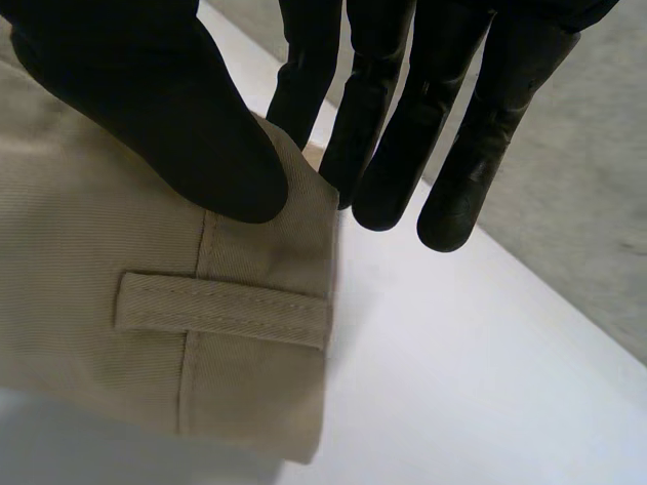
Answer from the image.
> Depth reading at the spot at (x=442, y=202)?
About 11.9 cm
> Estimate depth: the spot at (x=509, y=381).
About 31.6 cm
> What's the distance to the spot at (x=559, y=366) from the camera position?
About 39.7 cm
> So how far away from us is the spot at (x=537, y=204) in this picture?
About 58.1 cm
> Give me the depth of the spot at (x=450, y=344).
About 31.0 cm
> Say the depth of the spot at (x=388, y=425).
About 21.7 cm
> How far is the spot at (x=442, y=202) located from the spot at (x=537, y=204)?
About 53.9 cm
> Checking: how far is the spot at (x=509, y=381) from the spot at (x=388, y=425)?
About 14.9 cm
